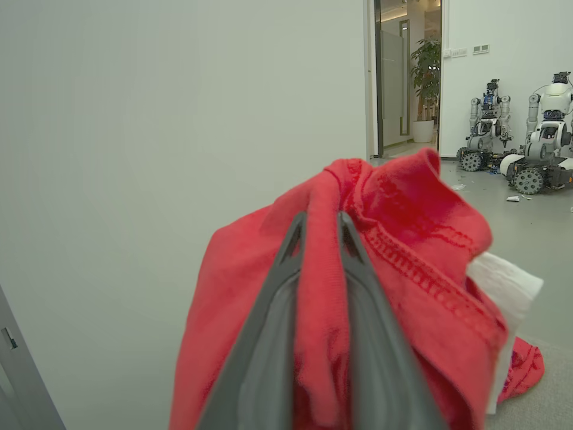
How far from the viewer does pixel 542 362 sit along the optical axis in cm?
39.0

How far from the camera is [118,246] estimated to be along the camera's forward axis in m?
0.498

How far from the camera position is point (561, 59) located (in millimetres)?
2422

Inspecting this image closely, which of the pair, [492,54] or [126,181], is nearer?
[126,181]

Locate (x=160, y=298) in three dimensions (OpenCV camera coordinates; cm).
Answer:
(-23.1, 15.5, 56.2)

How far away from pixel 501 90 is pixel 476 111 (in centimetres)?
31.5

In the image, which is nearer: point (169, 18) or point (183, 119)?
point (169, 18)

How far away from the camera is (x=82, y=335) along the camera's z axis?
480 millimetres

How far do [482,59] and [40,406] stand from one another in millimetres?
3965

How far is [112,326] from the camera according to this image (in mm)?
510

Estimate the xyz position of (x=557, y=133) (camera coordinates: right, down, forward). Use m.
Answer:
(2.319, -0.696, 2.216)

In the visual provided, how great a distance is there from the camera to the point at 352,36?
763 millimetres

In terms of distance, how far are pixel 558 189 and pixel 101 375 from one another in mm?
3191

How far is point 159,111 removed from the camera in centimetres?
50.8

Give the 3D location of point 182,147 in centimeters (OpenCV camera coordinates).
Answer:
(-19.0, -12.6, 54.8)

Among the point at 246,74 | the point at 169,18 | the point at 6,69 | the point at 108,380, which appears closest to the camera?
the point at 6,69

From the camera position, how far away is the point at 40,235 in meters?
0.423

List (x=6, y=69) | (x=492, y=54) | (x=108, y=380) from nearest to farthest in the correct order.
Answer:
1. (x=6, y=69)
2. (x=108, y=380)
3. (x=492, y=54)

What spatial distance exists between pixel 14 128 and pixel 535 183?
308.5cm

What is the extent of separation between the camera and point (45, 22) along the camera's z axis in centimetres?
37.2

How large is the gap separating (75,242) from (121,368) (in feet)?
0.792

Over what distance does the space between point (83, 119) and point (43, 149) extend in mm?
66

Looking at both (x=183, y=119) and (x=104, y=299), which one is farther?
(x=183, y=119)
